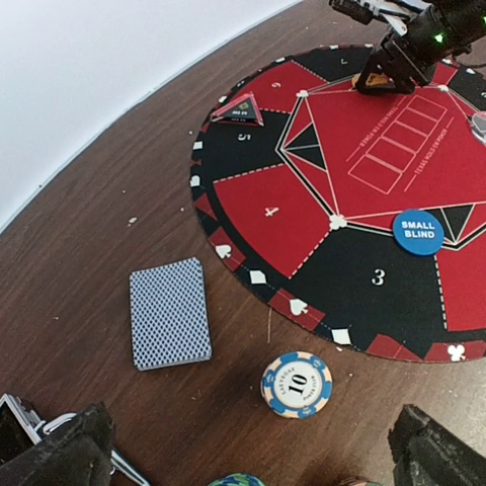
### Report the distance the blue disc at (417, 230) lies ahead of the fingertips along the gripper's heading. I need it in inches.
7.8 inches

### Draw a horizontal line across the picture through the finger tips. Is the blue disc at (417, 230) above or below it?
above

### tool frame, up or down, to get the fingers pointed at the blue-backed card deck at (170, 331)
down

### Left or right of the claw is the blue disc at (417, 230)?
right

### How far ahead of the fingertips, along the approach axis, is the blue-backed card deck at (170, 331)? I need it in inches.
5.7 inches

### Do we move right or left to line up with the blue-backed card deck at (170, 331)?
left

